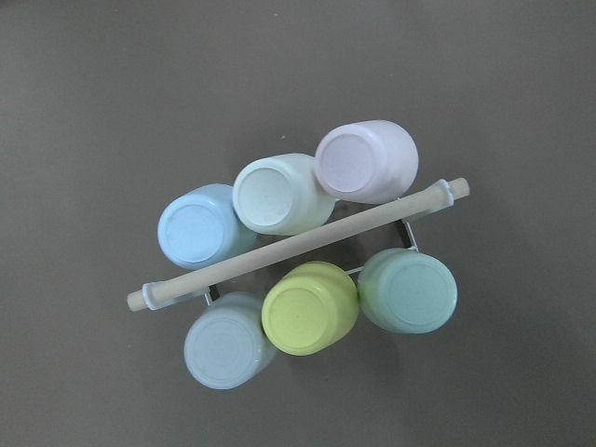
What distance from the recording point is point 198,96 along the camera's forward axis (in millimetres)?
494

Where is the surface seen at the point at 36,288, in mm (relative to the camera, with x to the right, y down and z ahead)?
(-292, 70, 483)

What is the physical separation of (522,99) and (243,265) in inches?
14.81

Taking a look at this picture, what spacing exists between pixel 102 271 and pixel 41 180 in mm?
128

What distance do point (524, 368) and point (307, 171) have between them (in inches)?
12.75

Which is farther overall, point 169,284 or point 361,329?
point 361,329

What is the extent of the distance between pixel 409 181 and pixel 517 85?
219 mm

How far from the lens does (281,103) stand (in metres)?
0.490

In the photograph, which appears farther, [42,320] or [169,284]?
[42,320]

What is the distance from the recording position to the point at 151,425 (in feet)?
1.530

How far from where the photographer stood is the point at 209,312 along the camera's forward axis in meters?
0.323

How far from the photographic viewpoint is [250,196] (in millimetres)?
327

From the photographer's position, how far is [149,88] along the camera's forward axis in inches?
19.57

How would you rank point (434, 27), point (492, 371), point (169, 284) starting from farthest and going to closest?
point (434, 27) → point (492, 371) → point (169, 284)

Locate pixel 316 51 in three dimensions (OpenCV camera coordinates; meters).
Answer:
(0.020, -0.199, 0.493)

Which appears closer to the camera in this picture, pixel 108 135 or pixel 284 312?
pixel 284 312

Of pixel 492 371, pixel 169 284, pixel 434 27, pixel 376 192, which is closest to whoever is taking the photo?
pixel 169 284

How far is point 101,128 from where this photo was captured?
0.495 m

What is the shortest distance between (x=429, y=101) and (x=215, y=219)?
0.296 metres

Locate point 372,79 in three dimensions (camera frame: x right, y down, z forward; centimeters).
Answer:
(8.4, -16.5, 48.8)

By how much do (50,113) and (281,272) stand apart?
1.064 feet

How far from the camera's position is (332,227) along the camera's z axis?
30.4 cm

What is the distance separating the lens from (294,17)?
0.497 m
